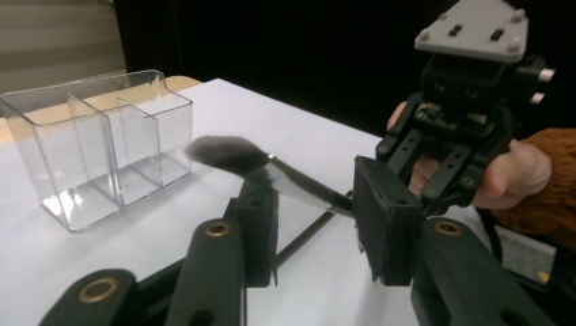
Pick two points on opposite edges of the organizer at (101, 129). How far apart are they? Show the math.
Physical size ≈ 11.5 cm
Edges: (86, 80), (136, 202)
Size in pixels = sqrt((136 - 86)^2 + (202 - 80)^2) = 132 px
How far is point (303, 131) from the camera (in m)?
0.46
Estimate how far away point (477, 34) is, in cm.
17.2
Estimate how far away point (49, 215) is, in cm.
25.0
